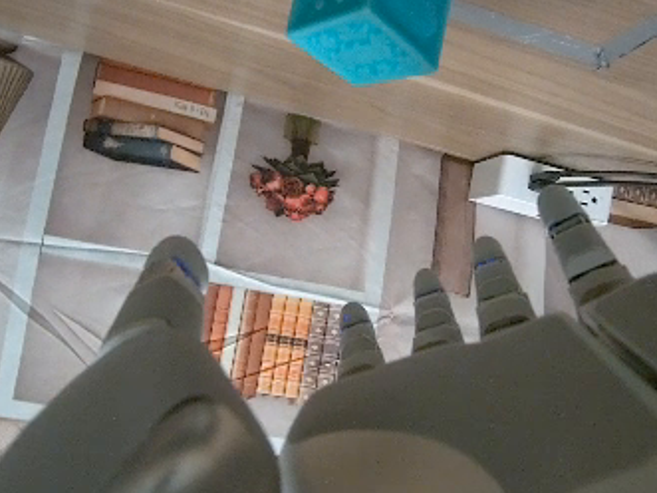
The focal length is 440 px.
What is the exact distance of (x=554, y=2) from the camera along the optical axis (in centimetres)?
22.9

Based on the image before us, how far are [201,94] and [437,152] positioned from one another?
283 millimetres

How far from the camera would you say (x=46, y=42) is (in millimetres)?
458

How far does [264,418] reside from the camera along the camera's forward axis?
485 millimetres

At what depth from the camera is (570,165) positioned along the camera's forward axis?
0.48 m

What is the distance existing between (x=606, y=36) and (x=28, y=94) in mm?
513

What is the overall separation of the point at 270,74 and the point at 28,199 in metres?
0.28

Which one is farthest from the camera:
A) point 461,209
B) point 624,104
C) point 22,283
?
point 461,209

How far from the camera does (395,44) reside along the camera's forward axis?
197 mm

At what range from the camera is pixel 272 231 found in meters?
0.49

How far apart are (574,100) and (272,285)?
12.85 inches

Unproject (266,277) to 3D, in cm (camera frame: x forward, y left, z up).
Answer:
(49.0, 6.8, -3.1)

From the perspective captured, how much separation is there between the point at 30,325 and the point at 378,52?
1.439 feet

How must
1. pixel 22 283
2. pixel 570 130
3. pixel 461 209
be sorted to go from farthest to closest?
1. pixel 461 209
2. pixel 22 283
3. pixel 570 130

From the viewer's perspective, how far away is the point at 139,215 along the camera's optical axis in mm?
467

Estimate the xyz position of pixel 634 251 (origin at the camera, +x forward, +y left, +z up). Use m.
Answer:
(0.557, -0.389, -0.005)

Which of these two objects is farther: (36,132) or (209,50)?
(36,132)

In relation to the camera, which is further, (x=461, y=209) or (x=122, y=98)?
(x=461, y=209)

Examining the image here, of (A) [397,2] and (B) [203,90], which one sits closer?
(A) [397,2]

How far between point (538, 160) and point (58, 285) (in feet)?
1.72

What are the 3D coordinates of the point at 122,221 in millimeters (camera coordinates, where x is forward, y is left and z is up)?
(465, 216, 24)

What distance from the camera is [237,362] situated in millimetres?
480

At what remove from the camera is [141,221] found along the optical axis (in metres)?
0.47
